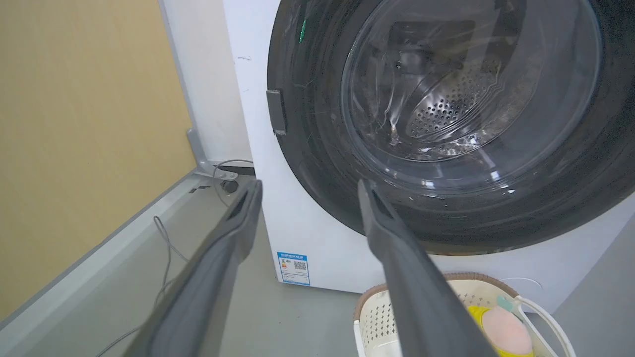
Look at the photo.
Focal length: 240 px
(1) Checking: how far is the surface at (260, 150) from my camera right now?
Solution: 41 centimetres.
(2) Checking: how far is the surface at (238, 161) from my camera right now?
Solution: 112 centimetres.
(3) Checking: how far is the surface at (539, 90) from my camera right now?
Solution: 32 centimetres.
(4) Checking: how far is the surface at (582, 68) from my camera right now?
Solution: 28 centimetres.
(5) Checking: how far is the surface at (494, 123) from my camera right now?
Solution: 36 centimetres.
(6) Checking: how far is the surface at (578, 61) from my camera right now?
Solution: 28 centimetres.
